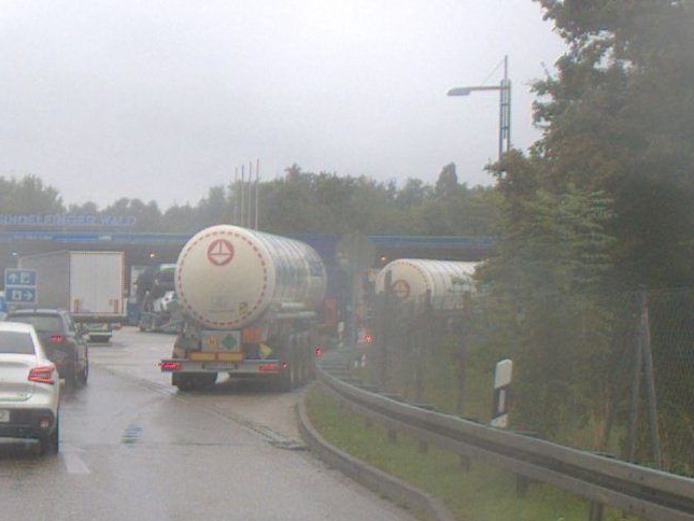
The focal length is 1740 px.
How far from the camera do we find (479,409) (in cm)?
1490

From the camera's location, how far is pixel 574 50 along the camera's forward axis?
27781 millimetres

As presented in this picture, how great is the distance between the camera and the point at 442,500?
1504cm

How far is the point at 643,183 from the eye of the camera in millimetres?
25922

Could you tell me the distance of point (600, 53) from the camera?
1030 inches

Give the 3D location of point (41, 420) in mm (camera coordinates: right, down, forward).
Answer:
(-3377, 1688, 19005)

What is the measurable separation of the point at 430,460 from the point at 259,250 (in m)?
17.7

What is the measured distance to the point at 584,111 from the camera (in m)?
24.9

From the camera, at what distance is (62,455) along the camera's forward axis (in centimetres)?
1898

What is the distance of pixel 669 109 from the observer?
2482 centimetres

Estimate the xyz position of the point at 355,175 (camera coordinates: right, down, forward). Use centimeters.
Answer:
(14, -161, 3544)

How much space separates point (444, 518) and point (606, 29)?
13921 mm

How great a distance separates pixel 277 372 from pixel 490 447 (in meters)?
20.3

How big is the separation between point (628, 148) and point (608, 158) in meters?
0.32

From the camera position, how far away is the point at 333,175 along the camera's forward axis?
35367 mm

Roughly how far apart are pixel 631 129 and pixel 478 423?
8.45 meters

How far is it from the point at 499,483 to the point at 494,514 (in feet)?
4.60

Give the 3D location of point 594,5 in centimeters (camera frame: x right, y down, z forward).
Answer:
(370, -367, 2732)
